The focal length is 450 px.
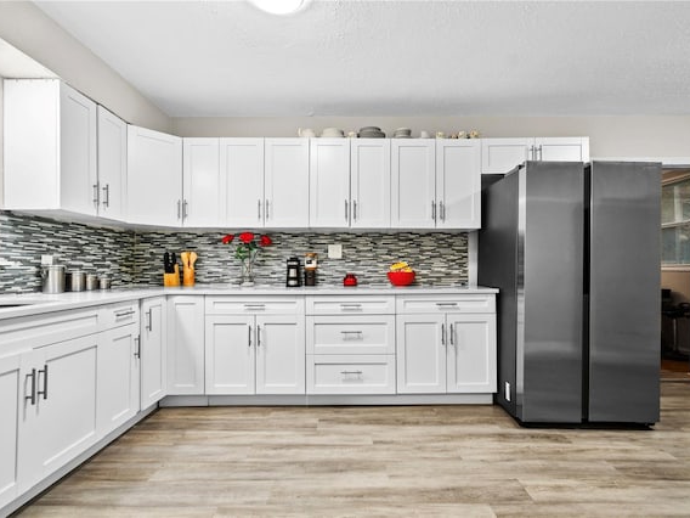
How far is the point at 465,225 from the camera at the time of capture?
398 cm

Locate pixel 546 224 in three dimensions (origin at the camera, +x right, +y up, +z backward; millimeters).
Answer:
(1370, 236, -3062)

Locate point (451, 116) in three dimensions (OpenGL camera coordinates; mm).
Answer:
(1031, 1384, -4376)

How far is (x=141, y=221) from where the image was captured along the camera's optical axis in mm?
3680

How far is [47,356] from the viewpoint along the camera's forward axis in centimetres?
213

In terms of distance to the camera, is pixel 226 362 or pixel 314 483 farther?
pixel 226 362

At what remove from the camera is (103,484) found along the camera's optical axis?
2309 mm

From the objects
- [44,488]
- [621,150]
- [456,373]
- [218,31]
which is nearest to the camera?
[44,488]

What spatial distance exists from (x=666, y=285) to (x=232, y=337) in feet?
18.5

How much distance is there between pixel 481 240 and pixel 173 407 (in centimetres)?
298

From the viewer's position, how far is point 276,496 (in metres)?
2.18

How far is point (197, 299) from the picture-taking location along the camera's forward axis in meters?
3.63

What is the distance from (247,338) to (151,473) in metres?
1.32

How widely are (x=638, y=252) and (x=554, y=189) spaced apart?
0.72 metres

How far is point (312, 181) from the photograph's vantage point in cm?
399

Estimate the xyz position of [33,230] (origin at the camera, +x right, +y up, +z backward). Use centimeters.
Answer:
(-198, 18, -292)

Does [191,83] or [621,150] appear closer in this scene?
[191,83]

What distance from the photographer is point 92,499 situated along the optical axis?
85.2 inches

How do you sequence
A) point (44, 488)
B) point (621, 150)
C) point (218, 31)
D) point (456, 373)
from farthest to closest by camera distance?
point (621, 150)
point (456, 373)
point (218, 31)
point (44, 488)

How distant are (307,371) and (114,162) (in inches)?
84.5

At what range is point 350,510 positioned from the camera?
6.72ft

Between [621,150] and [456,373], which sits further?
[621,150]

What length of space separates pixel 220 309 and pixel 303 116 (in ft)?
6.61
